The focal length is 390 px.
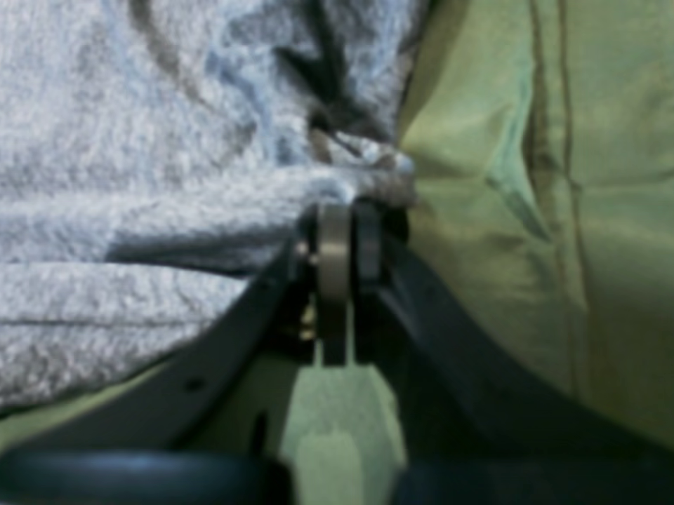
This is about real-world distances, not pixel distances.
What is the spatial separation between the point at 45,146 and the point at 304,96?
0.144m

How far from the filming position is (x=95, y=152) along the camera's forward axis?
7.52 inches

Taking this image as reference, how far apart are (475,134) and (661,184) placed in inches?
2.61

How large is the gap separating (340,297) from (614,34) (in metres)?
0.150

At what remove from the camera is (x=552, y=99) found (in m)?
0.144

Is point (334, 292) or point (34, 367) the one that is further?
point (34, 367)

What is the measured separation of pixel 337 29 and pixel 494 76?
69mm

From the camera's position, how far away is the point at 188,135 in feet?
0.591

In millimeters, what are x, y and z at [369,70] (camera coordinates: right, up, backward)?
(14, 76, -161)

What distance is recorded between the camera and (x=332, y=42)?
0.544 feet

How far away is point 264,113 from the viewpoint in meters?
0.163

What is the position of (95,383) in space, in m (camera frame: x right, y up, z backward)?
(-0.098, -0.053, -0.158)

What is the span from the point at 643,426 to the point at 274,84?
181mm

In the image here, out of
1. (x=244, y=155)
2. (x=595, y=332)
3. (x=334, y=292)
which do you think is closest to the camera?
(x=334, y=292)

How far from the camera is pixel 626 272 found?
0.130 meters

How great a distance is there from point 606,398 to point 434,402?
100 millimetres

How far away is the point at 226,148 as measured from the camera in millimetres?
174

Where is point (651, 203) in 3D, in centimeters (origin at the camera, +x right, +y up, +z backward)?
(11.0, 1.7, -13.2)

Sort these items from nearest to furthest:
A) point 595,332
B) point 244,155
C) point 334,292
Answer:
point 334,292
point 595,332
point 244,155

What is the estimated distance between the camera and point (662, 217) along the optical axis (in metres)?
0.130

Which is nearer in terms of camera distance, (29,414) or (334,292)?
(334,292)

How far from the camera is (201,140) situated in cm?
17.8
